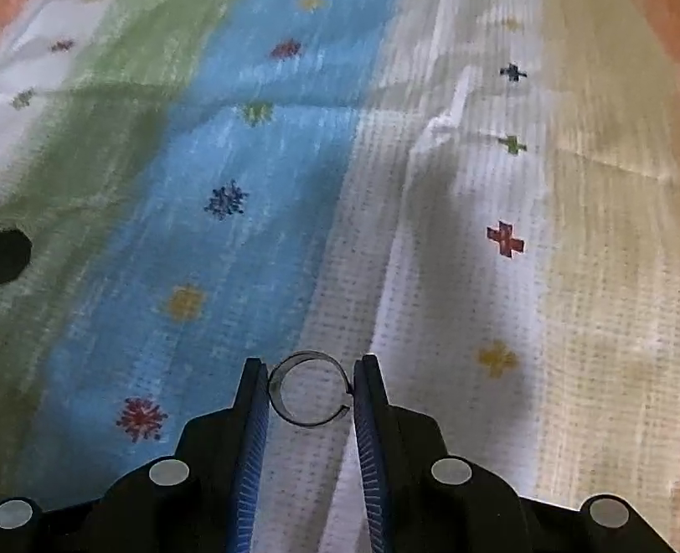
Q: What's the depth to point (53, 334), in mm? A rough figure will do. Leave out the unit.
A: 227
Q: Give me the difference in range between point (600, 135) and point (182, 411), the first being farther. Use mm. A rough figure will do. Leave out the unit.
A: 46
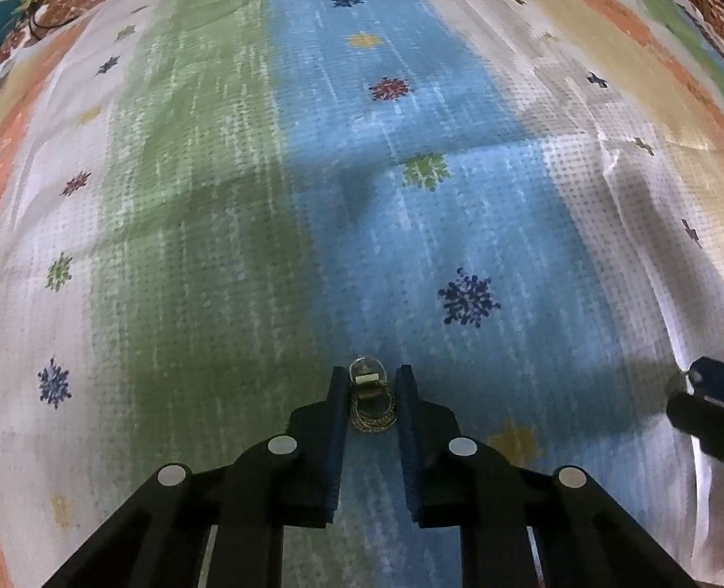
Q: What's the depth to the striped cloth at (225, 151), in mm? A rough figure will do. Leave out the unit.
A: 155
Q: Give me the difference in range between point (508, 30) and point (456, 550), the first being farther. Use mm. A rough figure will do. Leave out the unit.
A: 86
